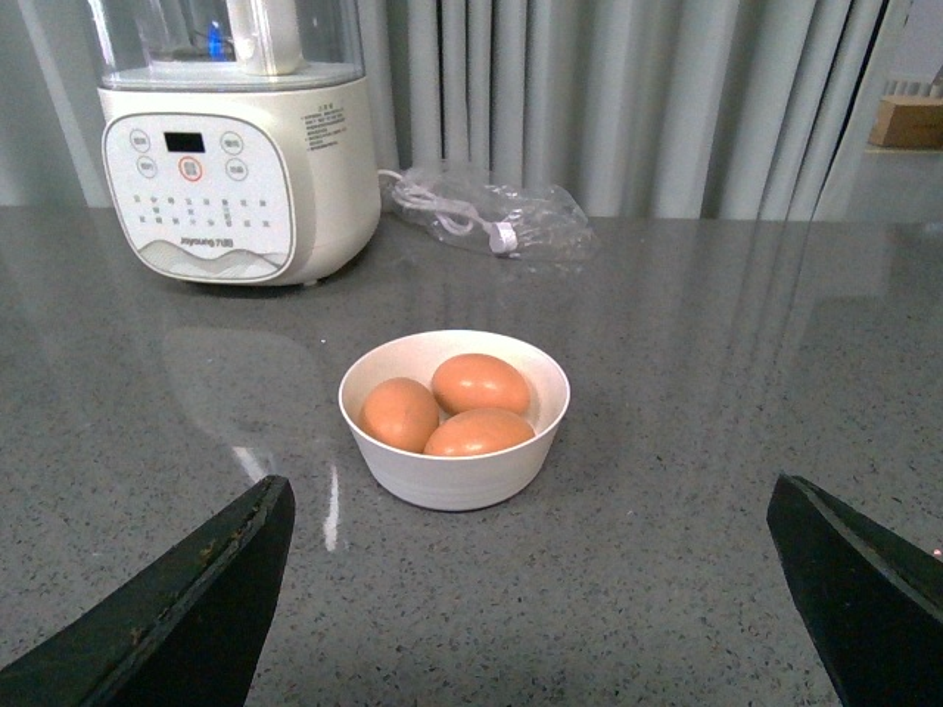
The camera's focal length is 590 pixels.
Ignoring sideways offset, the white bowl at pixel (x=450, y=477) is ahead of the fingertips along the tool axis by 12.6 centimeters.
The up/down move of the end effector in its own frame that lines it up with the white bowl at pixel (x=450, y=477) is 10.7 centimeters down.
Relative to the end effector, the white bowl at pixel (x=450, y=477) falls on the left.
